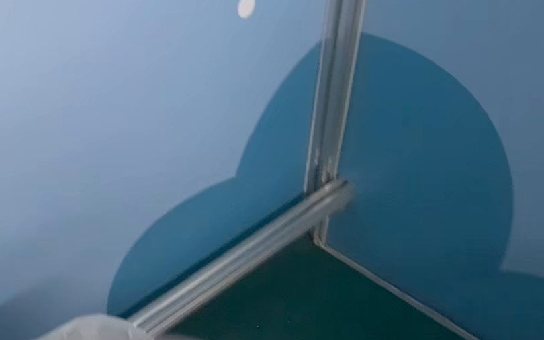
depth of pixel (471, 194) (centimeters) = 68.9
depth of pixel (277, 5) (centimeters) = 58.1
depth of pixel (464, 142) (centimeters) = 66.8
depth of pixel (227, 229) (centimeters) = 68.2
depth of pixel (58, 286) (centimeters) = 47.0
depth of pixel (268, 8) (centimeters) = 57.0
